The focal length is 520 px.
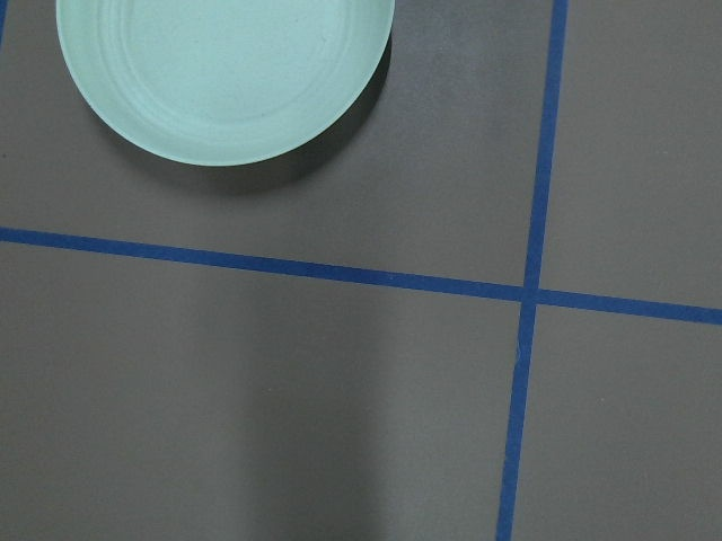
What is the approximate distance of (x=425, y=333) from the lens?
0.357 m

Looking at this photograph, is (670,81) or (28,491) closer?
(670,81)

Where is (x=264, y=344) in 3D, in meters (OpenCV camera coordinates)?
(-0.068, 0.053, 0.366)

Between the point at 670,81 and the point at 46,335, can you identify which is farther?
the point at 46,335

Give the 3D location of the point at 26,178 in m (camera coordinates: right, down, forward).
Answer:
(-0.248, -0.067, 0.384)

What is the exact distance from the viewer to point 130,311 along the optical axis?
0.374 m

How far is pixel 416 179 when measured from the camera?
14.19 inches

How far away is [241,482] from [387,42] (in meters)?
0.326

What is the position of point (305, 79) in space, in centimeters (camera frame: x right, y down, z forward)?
(-3.9, -13.2, 36.2)

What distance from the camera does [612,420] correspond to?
1.132 ft

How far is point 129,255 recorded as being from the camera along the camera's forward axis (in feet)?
1.230

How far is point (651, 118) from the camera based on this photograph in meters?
0.349

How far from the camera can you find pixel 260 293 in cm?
36.7

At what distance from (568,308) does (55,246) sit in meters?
0.366

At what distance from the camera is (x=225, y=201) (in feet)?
1.218

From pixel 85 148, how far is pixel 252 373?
0.206 m

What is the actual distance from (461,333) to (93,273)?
0.267m

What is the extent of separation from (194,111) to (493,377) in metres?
0.277

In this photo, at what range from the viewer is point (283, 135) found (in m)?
0.354

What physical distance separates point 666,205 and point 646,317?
0.076m
